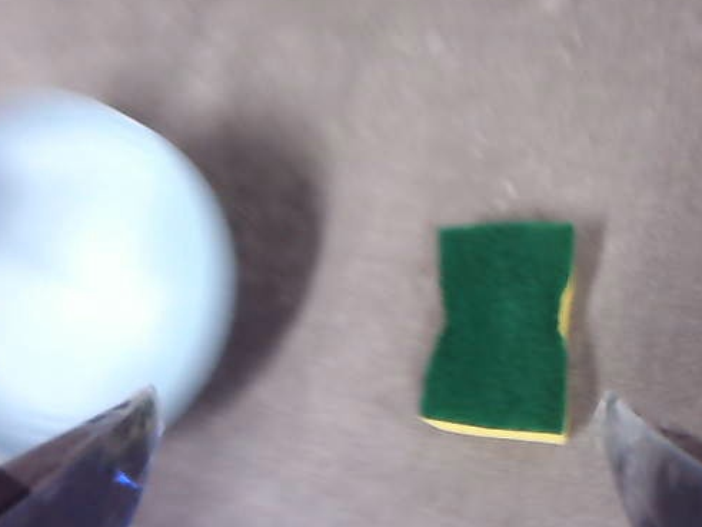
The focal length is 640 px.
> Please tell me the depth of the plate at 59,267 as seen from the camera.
Approximately 40 centimetres.
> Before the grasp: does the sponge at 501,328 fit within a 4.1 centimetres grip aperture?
No
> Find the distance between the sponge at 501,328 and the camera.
I'd estimate 30 centimetres.
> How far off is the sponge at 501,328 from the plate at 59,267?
~28 centimetres
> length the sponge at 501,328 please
Somewhere around 10 centimetres.
